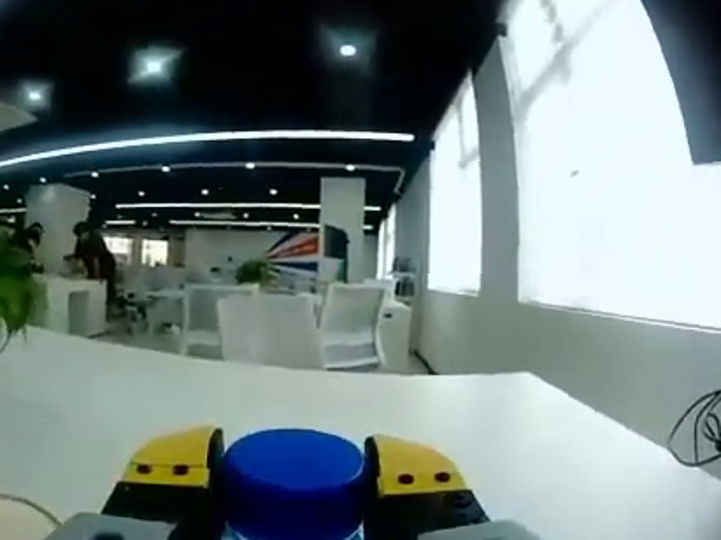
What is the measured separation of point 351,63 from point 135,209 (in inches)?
146.70

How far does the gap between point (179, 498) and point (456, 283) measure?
3.074 metres

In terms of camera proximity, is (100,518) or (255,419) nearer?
(100,518)

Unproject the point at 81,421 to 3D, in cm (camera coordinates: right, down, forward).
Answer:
(-41.8, 24.5, 42.0)

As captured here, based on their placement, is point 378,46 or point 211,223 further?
point 211,223

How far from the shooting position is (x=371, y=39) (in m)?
2.633

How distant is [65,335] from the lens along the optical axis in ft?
3.036

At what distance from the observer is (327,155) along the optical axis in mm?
4727

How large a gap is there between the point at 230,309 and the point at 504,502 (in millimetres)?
1158

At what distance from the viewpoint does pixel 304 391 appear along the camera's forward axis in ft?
2.470

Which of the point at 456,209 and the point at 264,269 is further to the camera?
the point at 264,269

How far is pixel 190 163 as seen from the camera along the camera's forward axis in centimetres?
456.8

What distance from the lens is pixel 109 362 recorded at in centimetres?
76.2

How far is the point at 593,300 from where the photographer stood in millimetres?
1278

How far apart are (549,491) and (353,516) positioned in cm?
41.1

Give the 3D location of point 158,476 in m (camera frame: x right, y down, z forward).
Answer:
(-0.045, 0.050, 0.068)

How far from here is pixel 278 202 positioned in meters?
4.974

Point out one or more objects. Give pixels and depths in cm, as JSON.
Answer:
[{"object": "Mizone bottle", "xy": [292, 526], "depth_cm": 7.3}]
